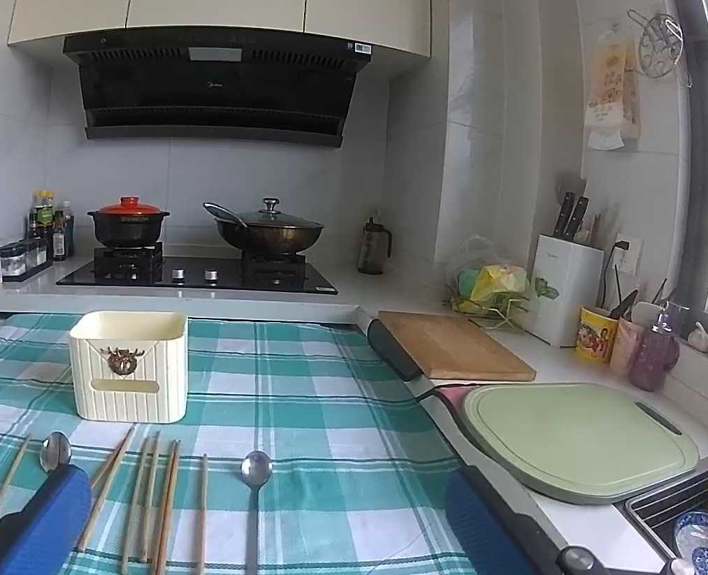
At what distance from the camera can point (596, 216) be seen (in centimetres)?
92.0

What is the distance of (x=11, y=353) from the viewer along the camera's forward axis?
63.1 cm

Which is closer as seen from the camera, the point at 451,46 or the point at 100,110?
the point at 451,46

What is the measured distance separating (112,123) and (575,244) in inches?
55.78

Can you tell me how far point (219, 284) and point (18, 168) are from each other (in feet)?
2.642

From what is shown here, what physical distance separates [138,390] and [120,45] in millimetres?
992

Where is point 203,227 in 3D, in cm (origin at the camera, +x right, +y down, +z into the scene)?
(-53.1, -22.4, 146.9)

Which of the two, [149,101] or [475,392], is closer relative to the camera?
[475,392]

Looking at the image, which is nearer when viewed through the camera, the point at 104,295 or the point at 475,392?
the point at 475,392

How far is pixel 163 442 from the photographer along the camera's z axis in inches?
19.13

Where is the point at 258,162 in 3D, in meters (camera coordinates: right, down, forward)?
(-0.324, -0.454, 1.472)

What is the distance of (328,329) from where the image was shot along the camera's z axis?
101.7cm

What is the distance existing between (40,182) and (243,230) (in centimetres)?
84.7

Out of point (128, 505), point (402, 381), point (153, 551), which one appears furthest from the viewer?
point (402, 381)

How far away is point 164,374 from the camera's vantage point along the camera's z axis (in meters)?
0.512

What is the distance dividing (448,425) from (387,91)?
1343 mm

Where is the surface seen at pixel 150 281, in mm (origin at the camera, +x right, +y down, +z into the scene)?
(-529, -25, 1039)

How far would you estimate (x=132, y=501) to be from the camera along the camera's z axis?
14.30 inches

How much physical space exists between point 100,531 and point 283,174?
1355mm

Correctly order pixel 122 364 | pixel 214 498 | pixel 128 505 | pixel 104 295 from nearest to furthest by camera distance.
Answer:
1. pixel 128 505
2. pixel 214 498
3. pixel 122 364
4. pixel 104 295

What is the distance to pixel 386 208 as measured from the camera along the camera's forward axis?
1.548m

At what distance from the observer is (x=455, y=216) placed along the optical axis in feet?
3.837

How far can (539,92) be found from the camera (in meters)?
0.982
